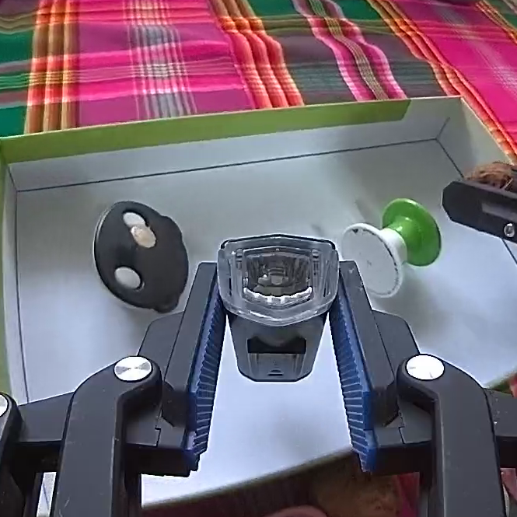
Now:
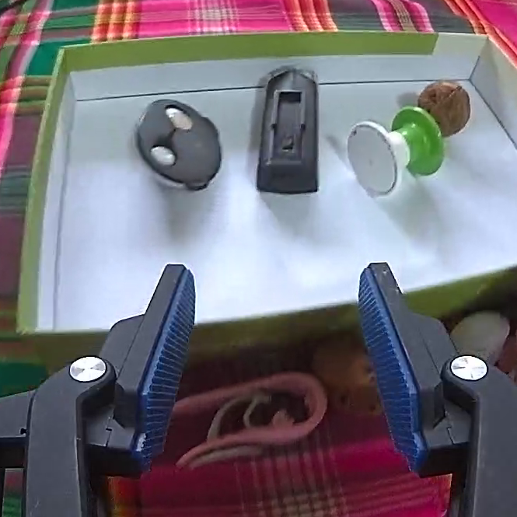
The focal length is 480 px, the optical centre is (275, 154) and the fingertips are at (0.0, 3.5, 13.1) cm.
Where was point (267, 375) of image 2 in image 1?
[271, 513]
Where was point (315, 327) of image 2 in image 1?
[313, 465]
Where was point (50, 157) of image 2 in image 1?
[2, 271]
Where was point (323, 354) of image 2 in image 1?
[323, 489]
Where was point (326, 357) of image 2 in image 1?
[327, 491]
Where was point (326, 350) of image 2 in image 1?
[326, 485]
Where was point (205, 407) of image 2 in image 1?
out of view
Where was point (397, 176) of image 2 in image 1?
[398, 276]
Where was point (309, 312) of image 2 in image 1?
[312, 465]
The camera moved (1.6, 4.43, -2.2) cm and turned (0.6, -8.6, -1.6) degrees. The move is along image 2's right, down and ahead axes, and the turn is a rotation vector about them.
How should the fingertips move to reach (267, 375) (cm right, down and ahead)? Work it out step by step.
Same point in image 1: (271, 513)
Lens distortion: too large to triangulate
Depth by eye ≈ 15.4 cm
Right of the camera ≈ -0.3 cm
Down from the camera ≈ 7.7 cm
Offset = (right, down, depth) − fingertips = (-0.3, 7.7, 15.4) − (0.0, 3.5, 13.1) = (-0.3, 4.2, 2.3) cm
Between the fingers? no
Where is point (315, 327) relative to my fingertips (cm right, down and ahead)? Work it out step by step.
Same point in image 1: (313, 465)
Lens distortion: too large to triangulate
Depth by eye ≈ 14.6 cm
Right of the camera ≈ 1.3 cm
Down from the camera ≈ 5.5 cm
Offset = (right, down, depth) − fingertips = (1.3, 5.5, 14.6) − (0.0, 3.5, 13.1) = (1.3, 2.0, 1.5) cm
Between the fingers? no
